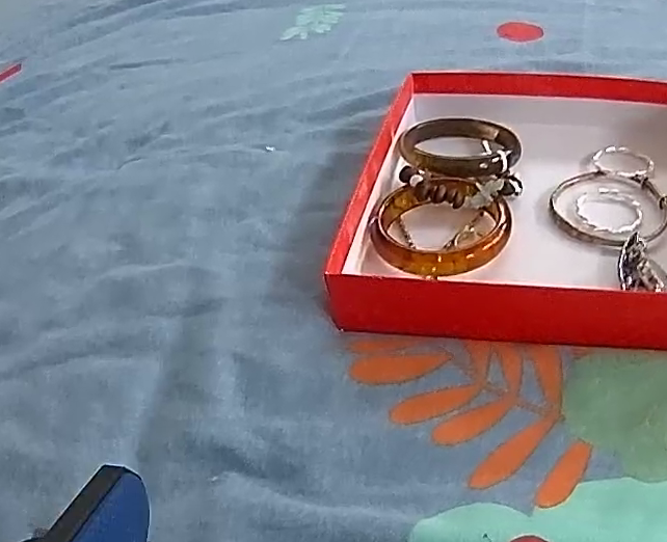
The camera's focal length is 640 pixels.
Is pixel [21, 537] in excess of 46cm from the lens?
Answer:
no
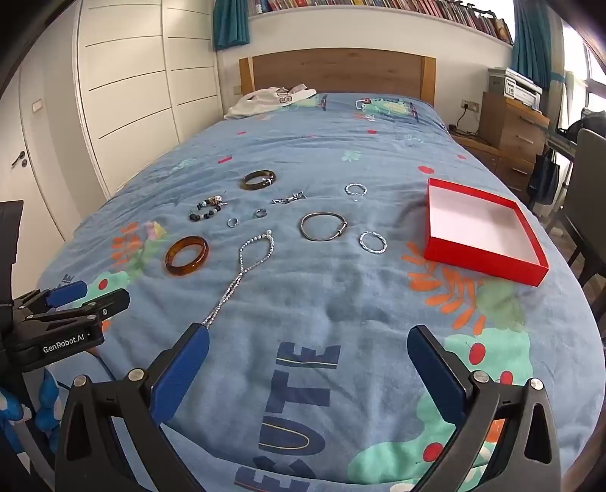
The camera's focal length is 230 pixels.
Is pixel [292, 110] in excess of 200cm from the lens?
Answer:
no
